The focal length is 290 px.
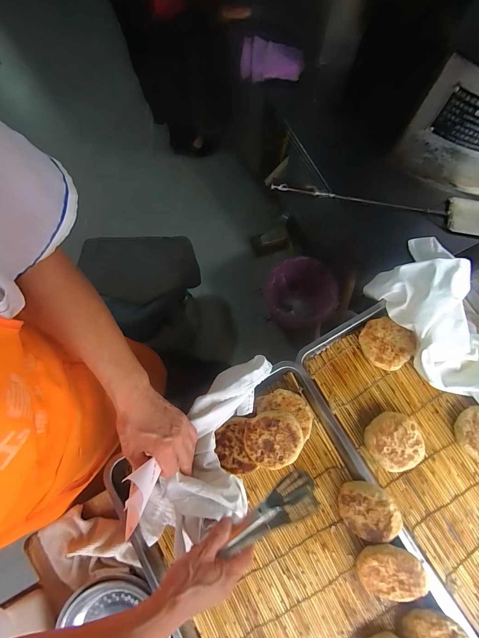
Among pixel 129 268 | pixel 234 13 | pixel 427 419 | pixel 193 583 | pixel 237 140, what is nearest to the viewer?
pixel 193 583

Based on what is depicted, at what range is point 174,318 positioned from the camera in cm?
97.5

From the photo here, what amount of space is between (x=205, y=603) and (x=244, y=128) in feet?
4.74

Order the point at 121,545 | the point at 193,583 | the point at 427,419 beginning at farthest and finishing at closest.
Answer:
the point at 427,419 → the point at 121,545 → the point at 193,583

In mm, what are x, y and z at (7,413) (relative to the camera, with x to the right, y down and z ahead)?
(-180, 74, 215)

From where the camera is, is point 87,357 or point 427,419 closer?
point 87,357

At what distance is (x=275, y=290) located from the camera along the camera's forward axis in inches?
47.59

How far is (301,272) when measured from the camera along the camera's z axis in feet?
3.73

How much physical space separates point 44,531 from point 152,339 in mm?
584

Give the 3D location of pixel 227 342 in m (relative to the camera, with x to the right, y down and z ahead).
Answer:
(-0.057, 0.114, 1.275)

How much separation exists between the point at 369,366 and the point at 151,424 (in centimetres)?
40.0

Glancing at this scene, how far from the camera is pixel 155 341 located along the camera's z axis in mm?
971

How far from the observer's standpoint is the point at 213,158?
1.42m

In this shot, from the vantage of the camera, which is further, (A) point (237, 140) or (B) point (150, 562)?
(A) point (237, 140)

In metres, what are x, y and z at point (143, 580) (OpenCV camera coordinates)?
(-0.156, 0.422, 0.420)

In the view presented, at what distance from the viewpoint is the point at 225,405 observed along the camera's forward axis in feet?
1.48

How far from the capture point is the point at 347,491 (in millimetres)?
455

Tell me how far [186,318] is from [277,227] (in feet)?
1.85

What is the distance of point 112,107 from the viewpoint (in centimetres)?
159.8

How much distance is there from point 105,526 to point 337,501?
15.80 inches

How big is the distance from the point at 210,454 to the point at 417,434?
352mm

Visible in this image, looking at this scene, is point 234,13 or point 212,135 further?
point 212,135

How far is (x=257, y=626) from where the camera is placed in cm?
42.3
